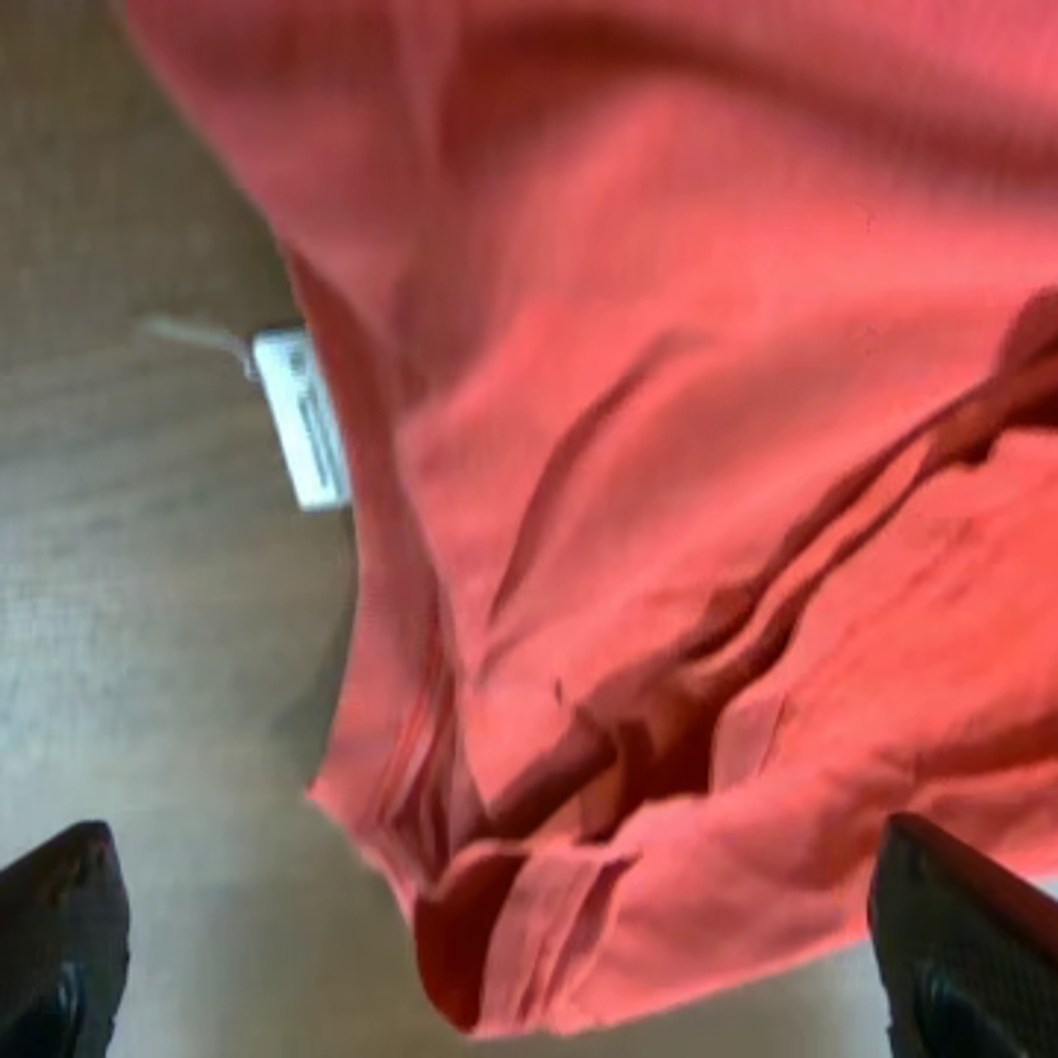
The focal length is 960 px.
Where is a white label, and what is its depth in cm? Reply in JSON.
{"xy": [283, 348], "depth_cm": 15.5}
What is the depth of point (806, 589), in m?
0.165
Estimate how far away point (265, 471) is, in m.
0.168
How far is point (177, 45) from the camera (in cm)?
12.8
